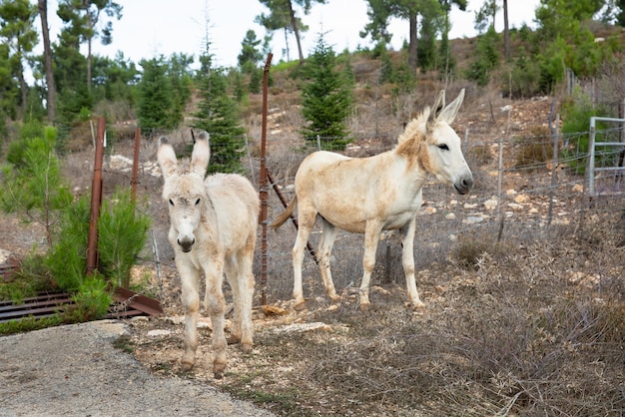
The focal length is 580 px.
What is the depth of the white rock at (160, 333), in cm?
588.3
